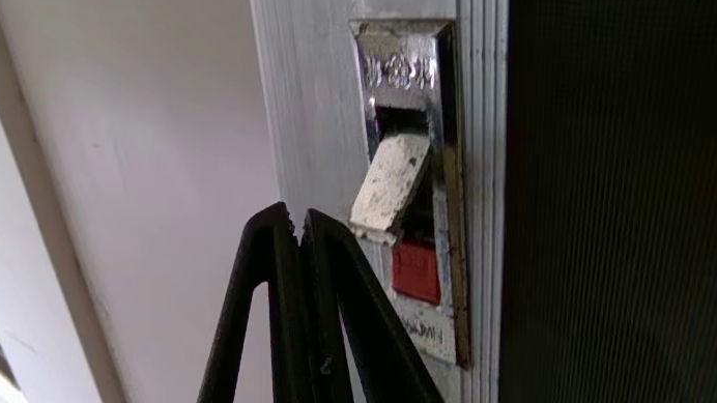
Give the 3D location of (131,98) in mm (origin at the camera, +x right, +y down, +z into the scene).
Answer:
(-215, -98, 617)

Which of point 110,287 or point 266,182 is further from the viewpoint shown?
point 110,287

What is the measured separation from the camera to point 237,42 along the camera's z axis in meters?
0.496

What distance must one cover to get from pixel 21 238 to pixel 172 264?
31.9cm

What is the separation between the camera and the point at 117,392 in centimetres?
97.6

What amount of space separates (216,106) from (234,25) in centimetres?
7.8

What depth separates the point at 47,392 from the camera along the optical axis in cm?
114.7

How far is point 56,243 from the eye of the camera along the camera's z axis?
2.777 ft

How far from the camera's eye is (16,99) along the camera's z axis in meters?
0.759

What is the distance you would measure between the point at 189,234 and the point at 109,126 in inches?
5.45

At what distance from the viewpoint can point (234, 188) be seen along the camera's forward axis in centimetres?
57.7

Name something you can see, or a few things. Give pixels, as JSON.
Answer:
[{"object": "small latch", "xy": [412, 214]}]

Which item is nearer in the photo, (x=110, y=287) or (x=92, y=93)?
(x=92, y=93)

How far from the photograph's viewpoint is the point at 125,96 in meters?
0.623

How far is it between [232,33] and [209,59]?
0.039 m

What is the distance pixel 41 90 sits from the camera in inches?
28.63

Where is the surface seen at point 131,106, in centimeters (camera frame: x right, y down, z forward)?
(-21.7, -9.2, 62.3)
